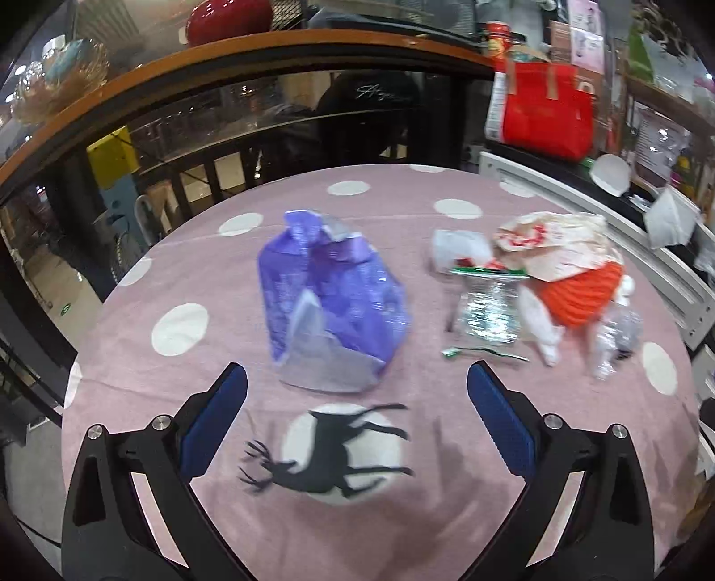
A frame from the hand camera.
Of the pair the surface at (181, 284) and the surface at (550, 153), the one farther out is the surface at (550, 153).
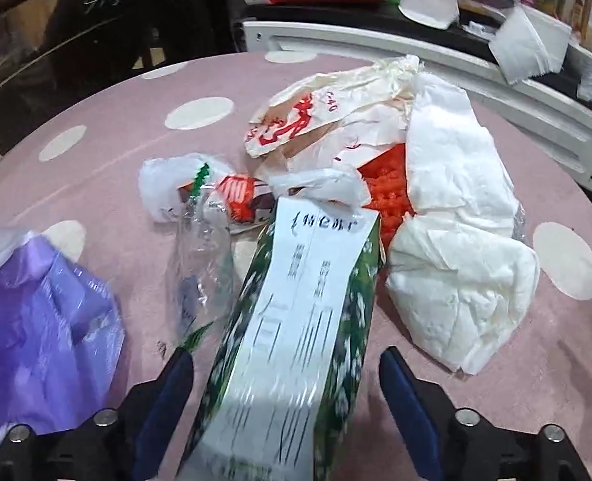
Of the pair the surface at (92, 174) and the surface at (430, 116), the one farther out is the surface at (92, 174).
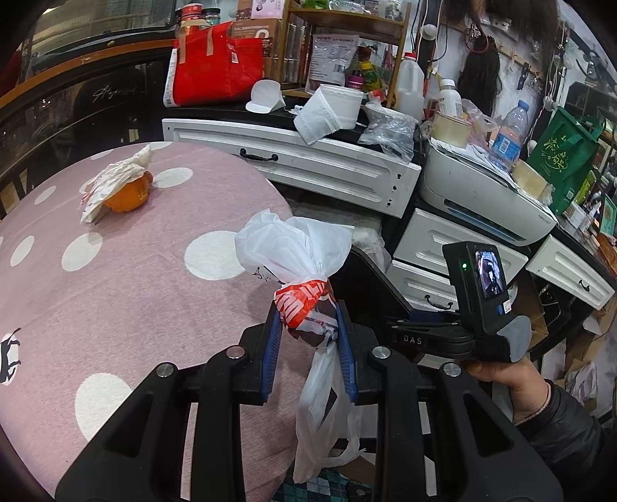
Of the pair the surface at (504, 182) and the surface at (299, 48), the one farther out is the surface at (299, 48).
